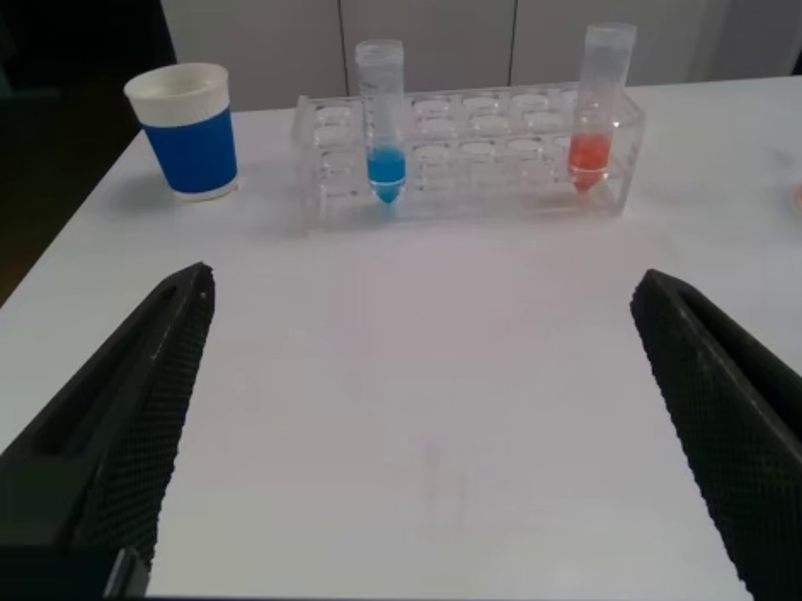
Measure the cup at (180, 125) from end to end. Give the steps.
Real size ≈ 10.9 cm
Edge pixels: (174, 64), (188, 200)
Apparent size = √((188 − 174)² + (200 − 64)²) = 137 px
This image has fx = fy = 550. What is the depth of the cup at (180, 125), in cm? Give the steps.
Depth = focal length × real size / apparent size = 550 × 10.9 / 137 = 43.8 cm
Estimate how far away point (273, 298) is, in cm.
36.0
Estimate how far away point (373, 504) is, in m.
0.247
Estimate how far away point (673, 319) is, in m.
0.103
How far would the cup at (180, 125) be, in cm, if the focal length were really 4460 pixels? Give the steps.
Depth = focal length × real size / apparent size = 4460 × 10.9 / 137 = 354.8 cm
